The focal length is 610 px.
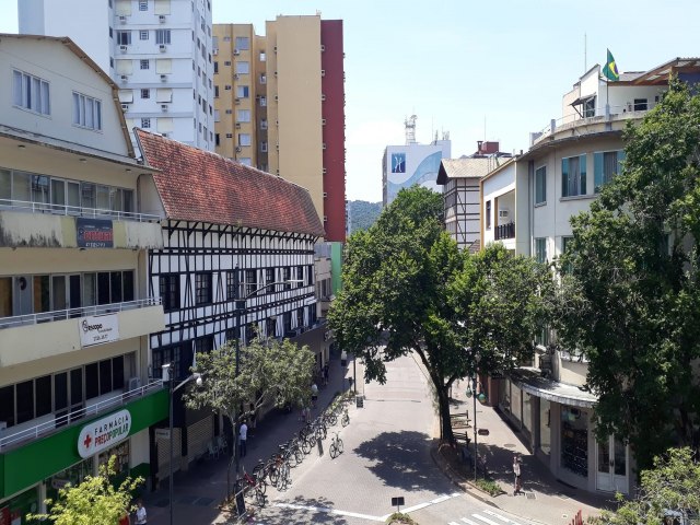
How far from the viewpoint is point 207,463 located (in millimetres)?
29938

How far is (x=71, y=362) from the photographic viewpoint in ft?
72.8

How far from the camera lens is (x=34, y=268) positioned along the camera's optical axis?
67.2 feet

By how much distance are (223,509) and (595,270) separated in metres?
16.7

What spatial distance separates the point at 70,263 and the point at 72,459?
6.83 metres

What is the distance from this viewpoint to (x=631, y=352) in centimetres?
2056

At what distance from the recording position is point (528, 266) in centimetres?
2658

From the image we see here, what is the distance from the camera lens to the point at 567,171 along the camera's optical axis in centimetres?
2742

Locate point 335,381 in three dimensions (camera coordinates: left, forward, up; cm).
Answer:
(120, 4991, -966)

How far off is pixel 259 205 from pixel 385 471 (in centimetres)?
1740

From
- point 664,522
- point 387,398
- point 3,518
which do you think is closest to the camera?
point 664,522

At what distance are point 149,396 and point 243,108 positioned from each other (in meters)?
49.1

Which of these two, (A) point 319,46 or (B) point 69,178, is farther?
(A) point 319,46

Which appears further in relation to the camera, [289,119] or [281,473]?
[289,119]

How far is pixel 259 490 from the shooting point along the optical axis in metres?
24.8

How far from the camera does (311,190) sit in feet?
206

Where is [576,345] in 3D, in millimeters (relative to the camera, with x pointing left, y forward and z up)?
(-8293, 22406, -3017)

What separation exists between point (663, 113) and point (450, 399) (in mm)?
25846

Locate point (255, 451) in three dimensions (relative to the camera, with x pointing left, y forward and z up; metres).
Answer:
(4.91, 31.84, -9.80)

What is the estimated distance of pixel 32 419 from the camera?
20.6m

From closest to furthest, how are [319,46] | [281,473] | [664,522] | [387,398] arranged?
[664,522]
[281,473]
[387,398]
[319,46]

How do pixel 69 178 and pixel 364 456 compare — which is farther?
pixel 364 456

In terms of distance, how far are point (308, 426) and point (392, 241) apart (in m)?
11.5
